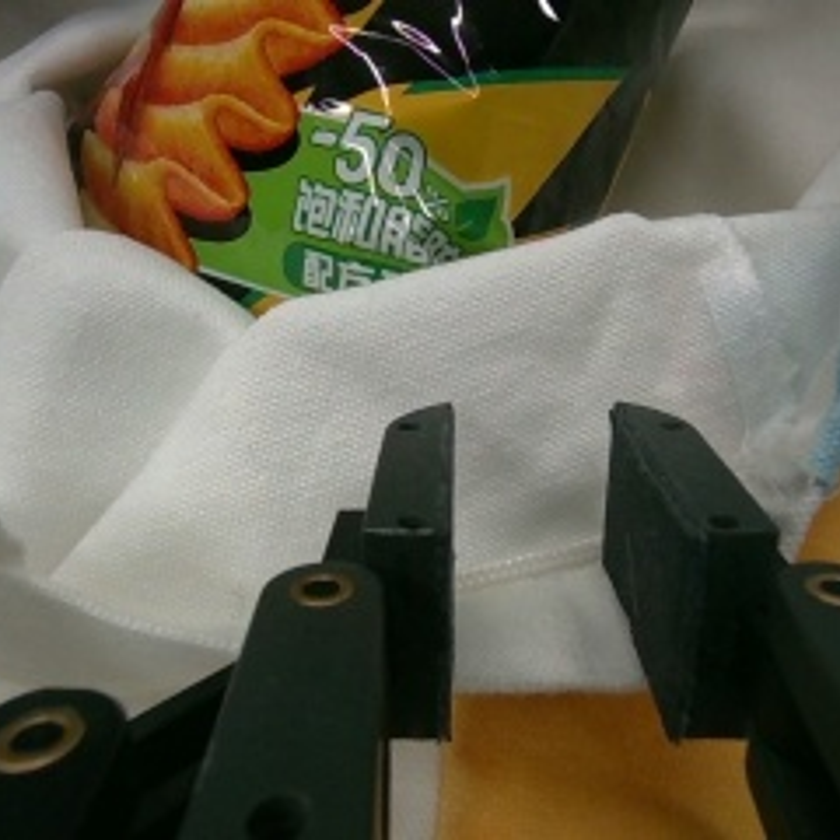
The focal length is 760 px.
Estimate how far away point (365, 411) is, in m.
0.11
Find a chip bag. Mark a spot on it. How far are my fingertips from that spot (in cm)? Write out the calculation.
Where the fingertips would meet: at (527, 463), depth ≈ 11.2 cm
Chip bag: at (330, 145), depth ≈ 13.9 cm
Ahead = object depth - fingertip depth = 13.9 - 11.2 = 2.7 cm
Right of the fingertips ≈ -3.4 cm
Down from the fingertips ≈ -5.7 cm
Distance = √(ahead² + right² + down²) = √(2.7² + (-3.4)² + (-5.7)²) = 7.2 cm
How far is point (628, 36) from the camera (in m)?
0.15
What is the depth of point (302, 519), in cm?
10.9
